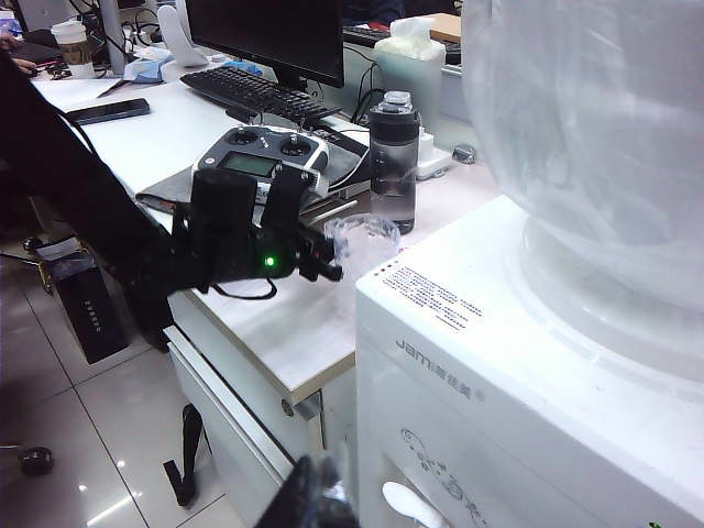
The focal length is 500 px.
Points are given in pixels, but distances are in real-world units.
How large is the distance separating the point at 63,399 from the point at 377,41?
1386mm

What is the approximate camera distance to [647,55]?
0.578ft

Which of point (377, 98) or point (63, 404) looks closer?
point (377, 98)

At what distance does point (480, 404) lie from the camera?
28.2 cm

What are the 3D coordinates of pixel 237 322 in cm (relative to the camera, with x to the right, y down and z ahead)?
(-14.8, 7.4, 61.0)

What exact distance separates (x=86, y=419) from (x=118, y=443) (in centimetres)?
15.3

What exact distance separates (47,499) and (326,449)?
3.542 feet

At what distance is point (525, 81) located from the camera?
231 mm

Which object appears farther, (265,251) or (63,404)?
(63,404)

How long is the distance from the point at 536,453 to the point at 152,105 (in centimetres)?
114.7

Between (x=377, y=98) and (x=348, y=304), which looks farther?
(x=377, y=98)

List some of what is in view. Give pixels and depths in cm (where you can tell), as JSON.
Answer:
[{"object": "remote controller", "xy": [268, 149], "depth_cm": 74.1}, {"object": "mug", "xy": [363, 241]}]

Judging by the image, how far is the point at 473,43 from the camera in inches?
11.00

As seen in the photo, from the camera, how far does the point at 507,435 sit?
0.898ft

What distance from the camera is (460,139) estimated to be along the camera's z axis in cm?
99.7

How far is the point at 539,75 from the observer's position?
0.217m

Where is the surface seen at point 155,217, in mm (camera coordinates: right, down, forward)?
(-289, -64, 717)

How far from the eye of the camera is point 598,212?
219 mm
